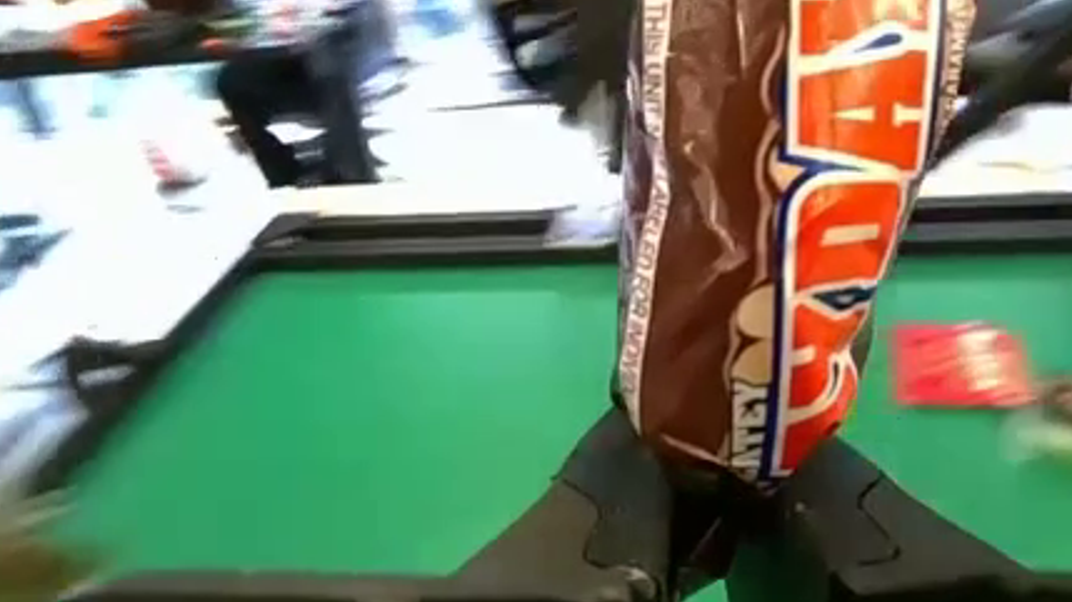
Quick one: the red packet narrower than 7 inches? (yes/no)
Yes.
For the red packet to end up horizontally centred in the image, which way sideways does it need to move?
Left.
